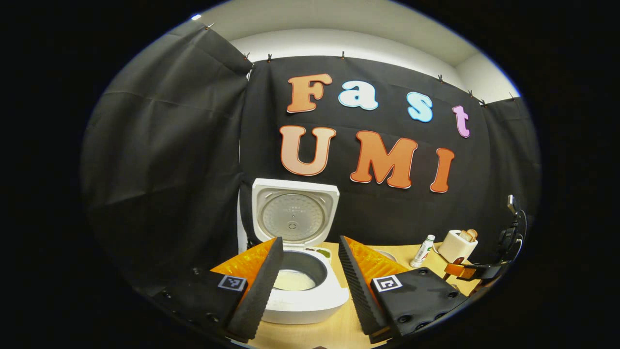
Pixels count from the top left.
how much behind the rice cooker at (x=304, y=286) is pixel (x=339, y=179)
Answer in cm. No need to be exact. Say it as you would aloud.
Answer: forty-four centimetres
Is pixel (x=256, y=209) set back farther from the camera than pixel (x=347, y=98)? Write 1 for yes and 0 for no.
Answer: 0
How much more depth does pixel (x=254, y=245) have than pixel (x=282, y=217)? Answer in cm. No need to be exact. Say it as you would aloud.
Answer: sixty-three centimetres
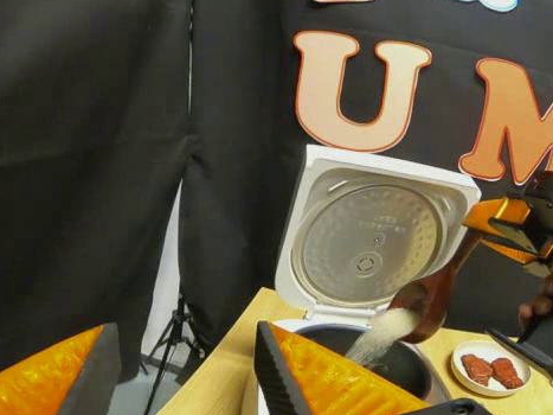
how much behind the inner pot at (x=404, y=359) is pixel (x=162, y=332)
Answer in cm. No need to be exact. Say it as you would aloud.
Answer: seventy-nine centimetres
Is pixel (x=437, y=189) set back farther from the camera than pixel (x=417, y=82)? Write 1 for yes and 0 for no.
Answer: 0
